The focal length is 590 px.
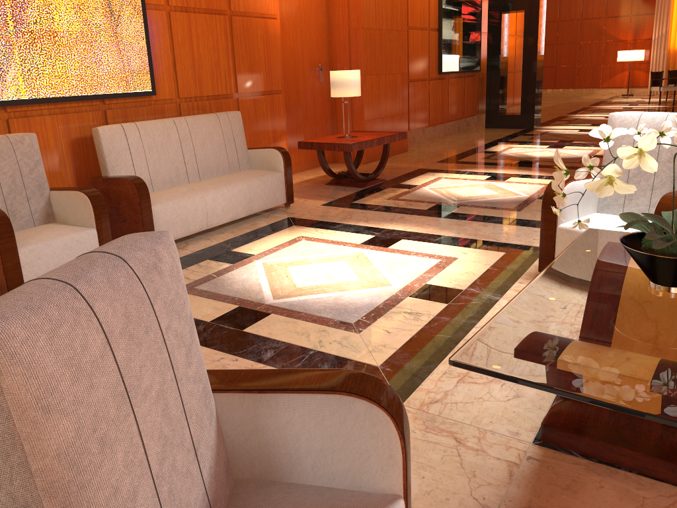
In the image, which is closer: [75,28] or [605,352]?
[605,352]

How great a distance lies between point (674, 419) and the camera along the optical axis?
131cm

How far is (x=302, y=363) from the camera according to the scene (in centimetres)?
265

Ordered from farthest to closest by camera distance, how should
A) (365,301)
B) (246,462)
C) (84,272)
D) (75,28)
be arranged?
1. (75,28)
2. (365,301)
3. (246,462)
4. (84,272)

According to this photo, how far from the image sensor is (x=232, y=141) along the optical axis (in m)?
5.54

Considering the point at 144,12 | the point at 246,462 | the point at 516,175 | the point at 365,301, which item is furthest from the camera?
the point at 516,175

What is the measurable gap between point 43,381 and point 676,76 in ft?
64.8

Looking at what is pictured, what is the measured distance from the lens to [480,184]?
642cm

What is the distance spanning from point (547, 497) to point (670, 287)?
825mm

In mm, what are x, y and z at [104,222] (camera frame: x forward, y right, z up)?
(3831, -1528, 52)

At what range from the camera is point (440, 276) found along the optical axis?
12.0 feet

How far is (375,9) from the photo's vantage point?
7896 millimetres

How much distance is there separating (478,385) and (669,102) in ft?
57.2

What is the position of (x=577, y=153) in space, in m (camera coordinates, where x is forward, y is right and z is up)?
(8.31, 3.39, 1.10)

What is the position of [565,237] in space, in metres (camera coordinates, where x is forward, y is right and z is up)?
(3.37, 1.31, -0.04)

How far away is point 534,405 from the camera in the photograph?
2.25 m

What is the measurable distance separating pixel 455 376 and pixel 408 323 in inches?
22.4

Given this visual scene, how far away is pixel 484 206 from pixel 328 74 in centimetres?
356

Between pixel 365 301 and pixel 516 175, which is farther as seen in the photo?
pixel 516 175

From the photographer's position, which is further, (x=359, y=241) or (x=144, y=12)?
(x=144, y=12)

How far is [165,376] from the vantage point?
43.3 inches

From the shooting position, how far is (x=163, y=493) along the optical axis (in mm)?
1047

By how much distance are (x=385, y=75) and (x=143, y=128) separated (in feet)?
14.6
